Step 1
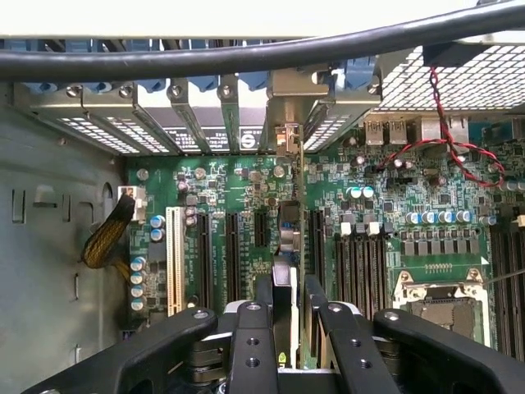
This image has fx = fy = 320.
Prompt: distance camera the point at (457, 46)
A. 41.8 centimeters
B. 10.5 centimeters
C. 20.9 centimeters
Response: B

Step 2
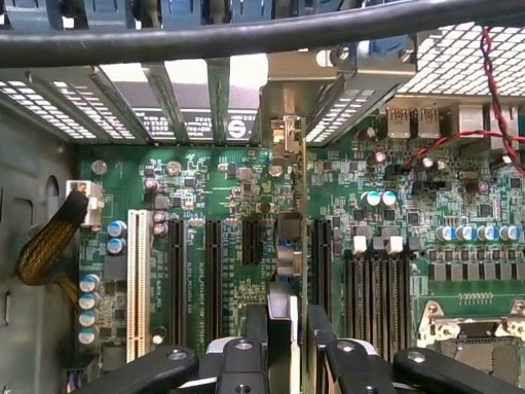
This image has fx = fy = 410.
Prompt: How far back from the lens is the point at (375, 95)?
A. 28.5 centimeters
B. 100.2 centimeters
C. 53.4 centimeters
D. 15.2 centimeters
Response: D

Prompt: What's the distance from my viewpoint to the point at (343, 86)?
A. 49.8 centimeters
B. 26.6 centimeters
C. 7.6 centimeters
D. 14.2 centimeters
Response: D

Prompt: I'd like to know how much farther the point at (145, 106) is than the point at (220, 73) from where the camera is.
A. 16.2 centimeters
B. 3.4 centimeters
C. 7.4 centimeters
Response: B

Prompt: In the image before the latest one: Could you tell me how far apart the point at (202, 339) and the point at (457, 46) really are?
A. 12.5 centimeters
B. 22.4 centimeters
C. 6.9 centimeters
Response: A

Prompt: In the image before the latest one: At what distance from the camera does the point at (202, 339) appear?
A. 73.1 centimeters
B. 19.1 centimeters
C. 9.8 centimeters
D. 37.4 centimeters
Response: C

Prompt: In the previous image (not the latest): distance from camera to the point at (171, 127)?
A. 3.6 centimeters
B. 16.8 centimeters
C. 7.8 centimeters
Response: B

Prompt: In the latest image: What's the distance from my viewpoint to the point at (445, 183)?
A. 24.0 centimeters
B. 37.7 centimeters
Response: A

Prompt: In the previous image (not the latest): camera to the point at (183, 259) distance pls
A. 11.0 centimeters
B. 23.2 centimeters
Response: B

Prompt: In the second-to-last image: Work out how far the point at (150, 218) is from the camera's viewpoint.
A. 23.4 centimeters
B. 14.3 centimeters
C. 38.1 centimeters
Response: A

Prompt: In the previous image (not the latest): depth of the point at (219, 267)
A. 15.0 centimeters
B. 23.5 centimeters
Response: B

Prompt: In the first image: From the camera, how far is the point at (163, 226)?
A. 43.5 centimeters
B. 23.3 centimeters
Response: B

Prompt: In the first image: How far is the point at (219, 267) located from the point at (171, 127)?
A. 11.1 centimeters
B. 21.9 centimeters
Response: A

